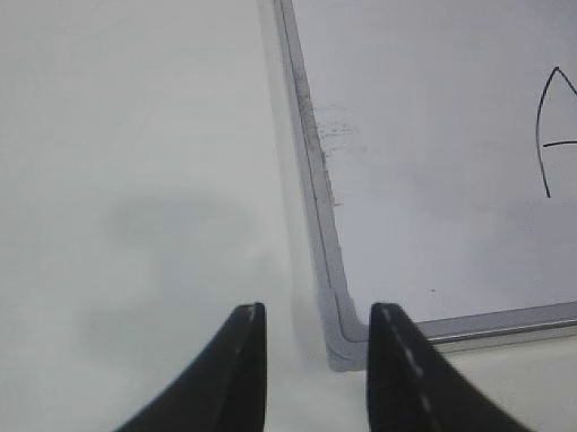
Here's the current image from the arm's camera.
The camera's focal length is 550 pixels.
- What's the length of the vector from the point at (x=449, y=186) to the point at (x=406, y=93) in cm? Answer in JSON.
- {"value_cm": 9.9}
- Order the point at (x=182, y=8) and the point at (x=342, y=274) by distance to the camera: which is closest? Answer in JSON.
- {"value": "point at (x=342, y=274)"}
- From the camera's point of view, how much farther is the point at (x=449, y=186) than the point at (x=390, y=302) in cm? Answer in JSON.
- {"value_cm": 5.0}
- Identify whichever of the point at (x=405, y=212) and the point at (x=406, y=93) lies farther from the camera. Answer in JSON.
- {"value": "point at (x=406, y=93)"}
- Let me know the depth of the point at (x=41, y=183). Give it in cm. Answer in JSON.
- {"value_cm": 42.0}
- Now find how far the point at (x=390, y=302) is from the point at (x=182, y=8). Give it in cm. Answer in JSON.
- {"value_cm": 37.5}
